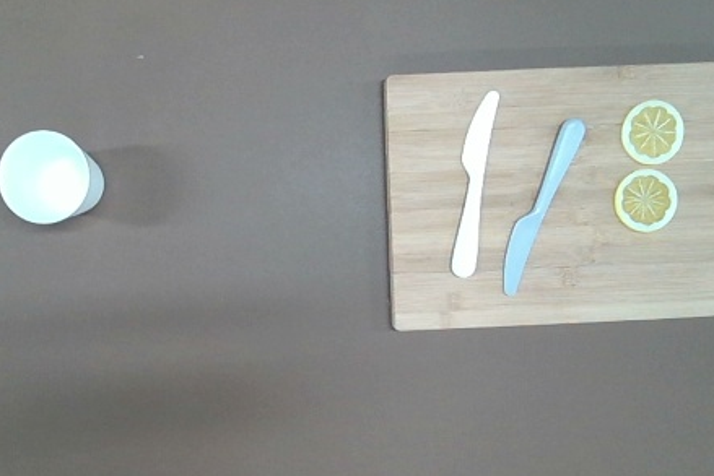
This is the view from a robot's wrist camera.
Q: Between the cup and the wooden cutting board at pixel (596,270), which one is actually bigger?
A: the wooden cutting board
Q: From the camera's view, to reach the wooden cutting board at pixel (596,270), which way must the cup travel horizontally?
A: right
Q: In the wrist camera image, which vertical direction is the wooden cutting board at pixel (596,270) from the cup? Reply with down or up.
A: down
